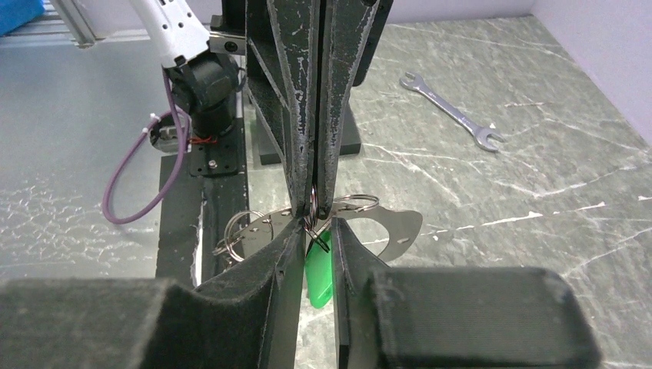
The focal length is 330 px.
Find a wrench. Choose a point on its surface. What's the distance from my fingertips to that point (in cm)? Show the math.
Where the fingertips would meet: at (319, 225), depth: about 14.9 cm
Wrench: at (413, 82), depth: about 64.0 cm
Ahead = object depth - fingertip depth = 64.0 - 14.9 = 49.1 cm
Right of the fingertips: about 16.2 cm
Down from the fingertips: about -21.2 cm
Total distance = sqrt(ahead^2 + right^2 + down^2) = sqrt(49.1^2 + 16.2^2 + (-21.2)^2) = 55.9 cm
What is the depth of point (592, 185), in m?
0.534
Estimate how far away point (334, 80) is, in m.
0.118
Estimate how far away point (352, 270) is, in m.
0.084
